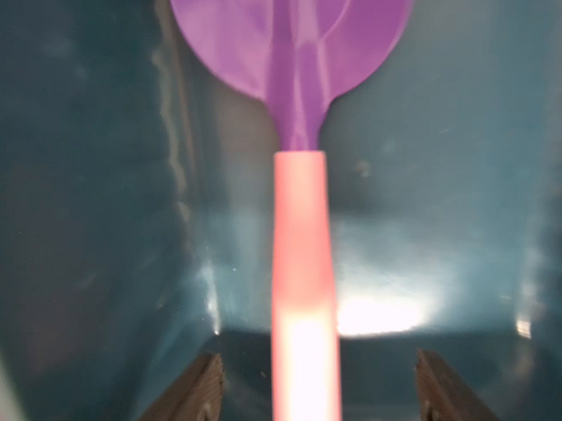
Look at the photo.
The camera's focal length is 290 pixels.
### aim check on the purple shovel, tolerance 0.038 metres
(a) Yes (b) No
(b) No

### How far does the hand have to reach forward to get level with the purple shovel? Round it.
0.04 metres

